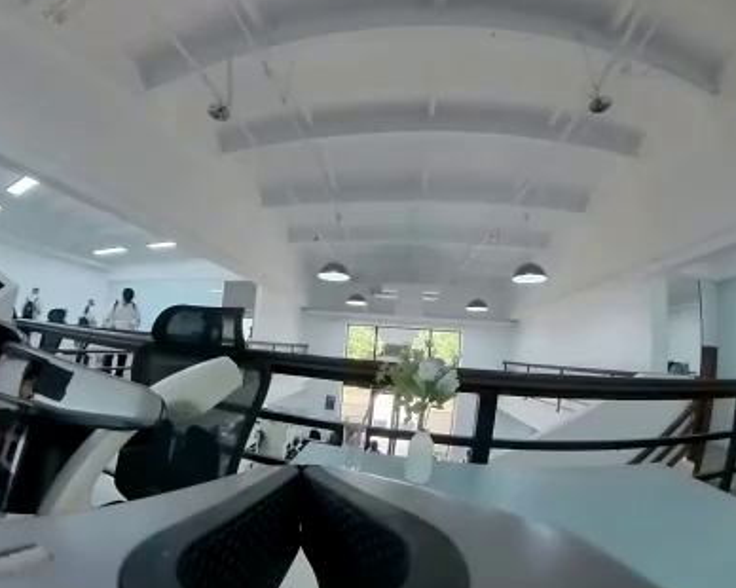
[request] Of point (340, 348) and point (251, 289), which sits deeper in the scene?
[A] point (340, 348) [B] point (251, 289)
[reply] A
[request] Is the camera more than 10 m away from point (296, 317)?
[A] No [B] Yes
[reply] A
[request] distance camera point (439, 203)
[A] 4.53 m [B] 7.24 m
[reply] A
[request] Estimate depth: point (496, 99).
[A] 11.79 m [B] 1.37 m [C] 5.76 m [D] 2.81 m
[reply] D
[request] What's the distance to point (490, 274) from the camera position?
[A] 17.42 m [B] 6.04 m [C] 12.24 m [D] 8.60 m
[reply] B
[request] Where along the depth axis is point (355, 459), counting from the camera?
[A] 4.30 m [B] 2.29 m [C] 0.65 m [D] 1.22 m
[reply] C
